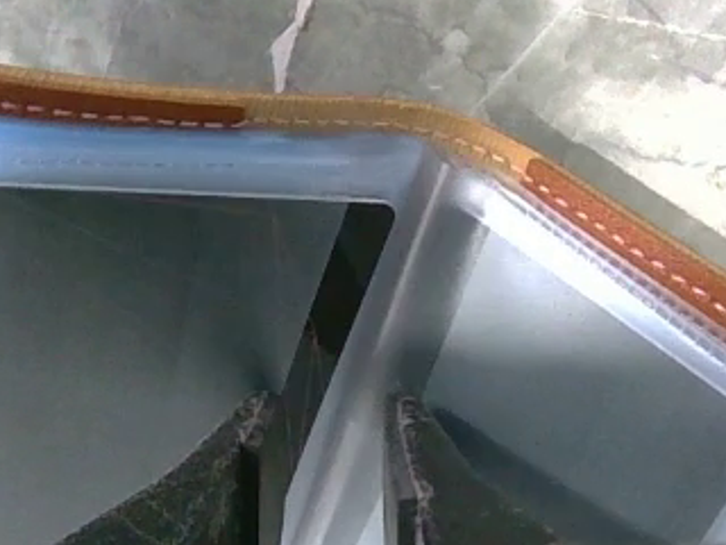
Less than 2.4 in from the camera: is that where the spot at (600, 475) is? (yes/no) no
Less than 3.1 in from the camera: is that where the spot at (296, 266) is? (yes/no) no
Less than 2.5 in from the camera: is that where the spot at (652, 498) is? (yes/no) no
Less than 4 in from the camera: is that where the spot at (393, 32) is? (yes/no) no
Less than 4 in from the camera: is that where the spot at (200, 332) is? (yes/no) no
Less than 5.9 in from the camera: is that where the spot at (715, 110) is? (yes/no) yes
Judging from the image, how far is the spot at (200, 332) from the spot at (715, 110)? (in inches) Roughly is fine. 3 in
